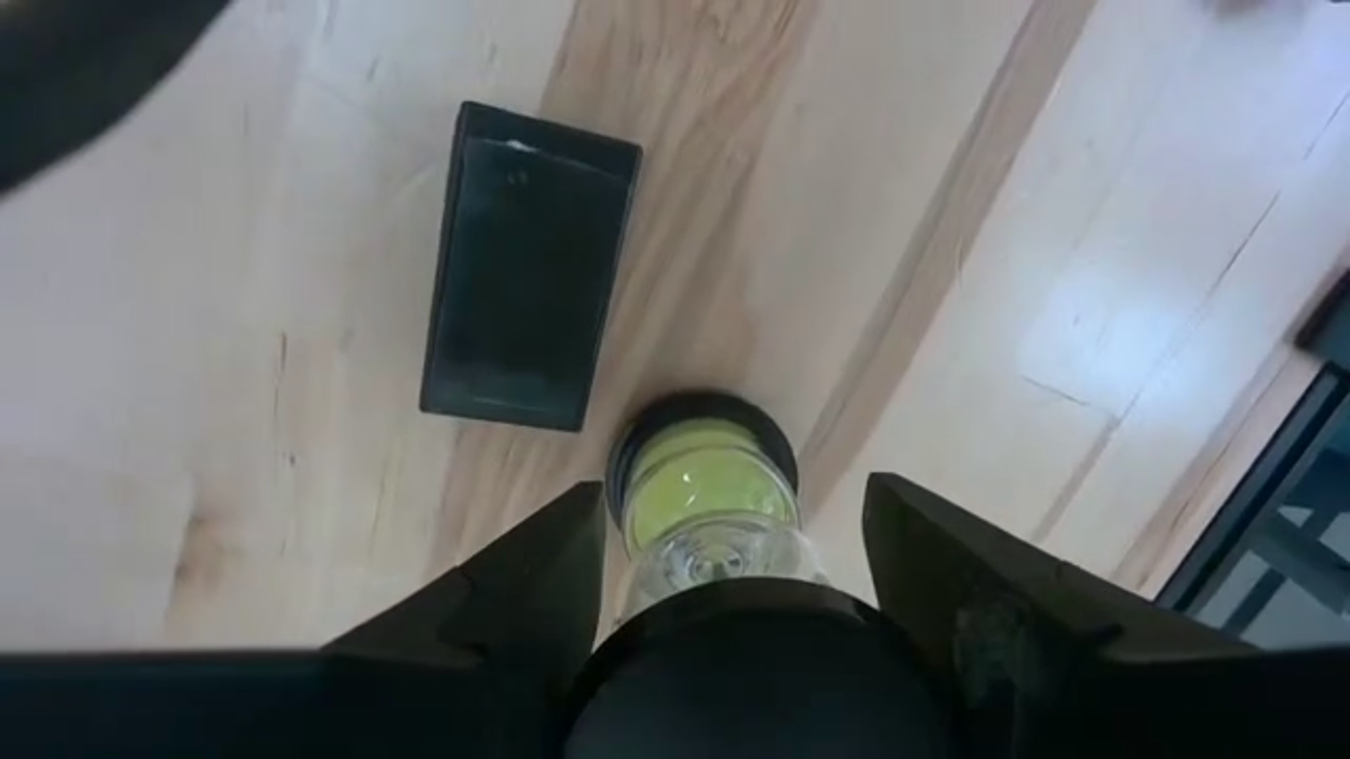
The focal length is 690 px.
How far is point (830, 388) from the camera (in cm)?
17.4
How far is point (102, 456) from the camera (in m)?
0.149
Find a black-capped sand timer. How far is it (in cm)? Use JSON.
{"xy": [703, 475], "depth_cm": 13.5}
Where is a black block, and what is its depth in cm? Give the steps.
Pixel: (528, 266)
Endpoints: (504, 423), (551, 123)
Apparent size = sqrt((551 - 504)^2 + (423 - 123)^2) = 304 px
True size ≈ 6.1 cm
Distance = focal length * true size / apparent size = 690 * 6.1 / 304 = 13.8 cm
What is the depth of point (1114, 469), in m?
0.199
